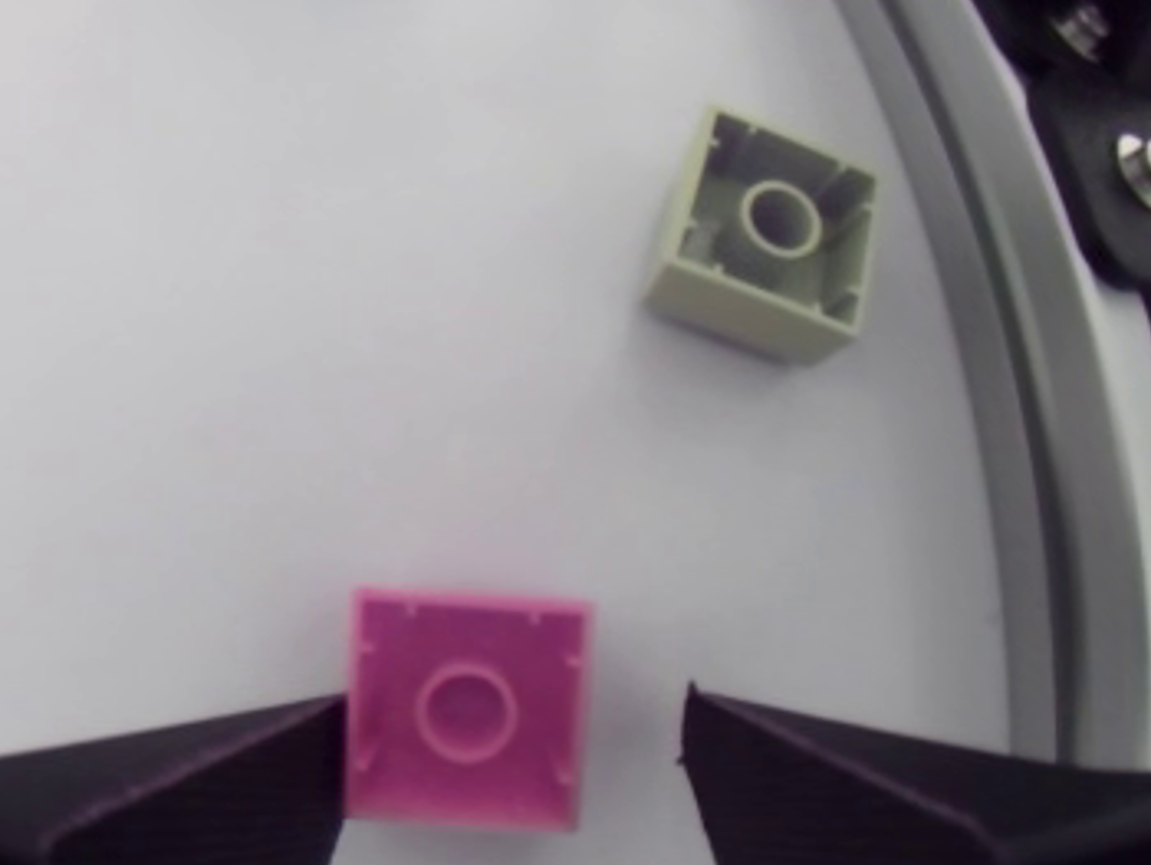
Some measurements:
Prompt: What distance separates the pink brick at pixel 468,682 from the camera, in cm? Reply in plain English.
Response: The distance between the lens and the pink brick at pixel 468,682 is 10.1 cm.

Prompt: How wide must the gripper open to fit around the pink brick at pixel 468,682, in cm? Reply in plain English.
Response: Side to side, the width of the pink brick at pixel 468,682 is about 3.2 cm.

